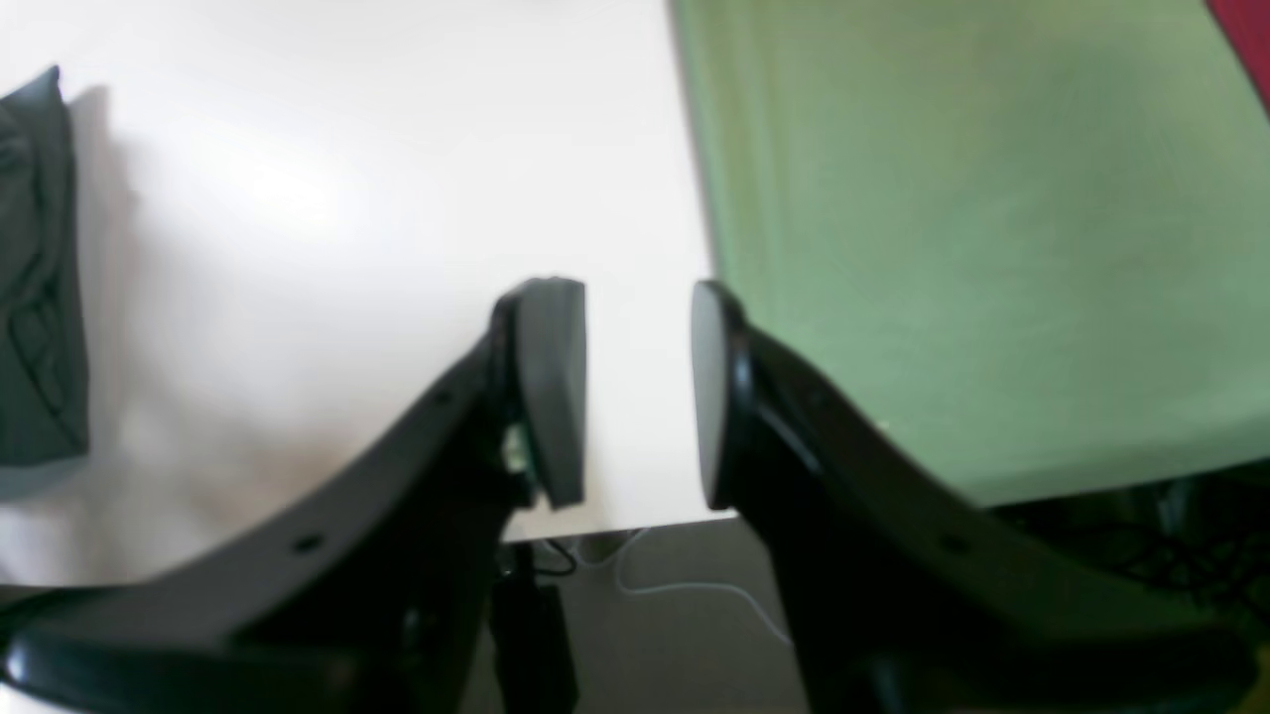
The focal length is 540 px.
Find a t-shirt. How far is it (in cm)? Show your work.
Location: (36, 277)
Endpoints: (45, 71), (45, 486)
Apparent size = 486 - 71 = 415 px
Real size ≈ 20.7 cm
Depth = focal length · real size / apparent size = 540 · 20.7 / 415 = 26.9 cm
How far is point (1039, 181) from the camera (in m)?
0.194
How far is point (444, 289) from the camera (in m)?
0.227
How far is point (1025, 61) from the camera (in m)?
0.199
